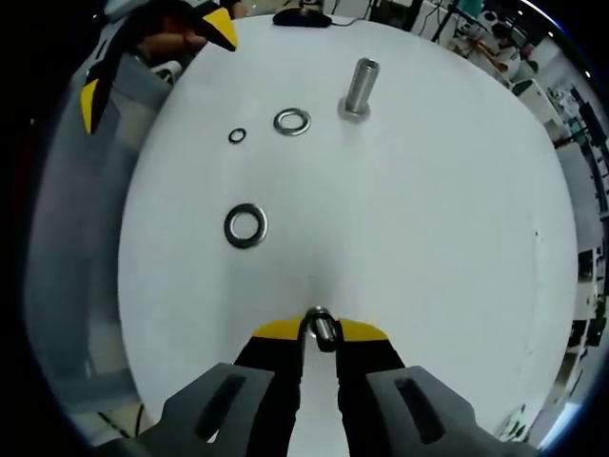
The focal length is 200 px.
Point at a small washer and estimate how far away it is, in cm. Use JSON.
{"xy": [245, 208], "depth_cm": 15.3}
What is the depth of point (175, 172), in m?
0.159
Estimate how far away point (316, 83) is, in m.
0.186
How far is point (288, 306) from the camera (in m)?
0.144
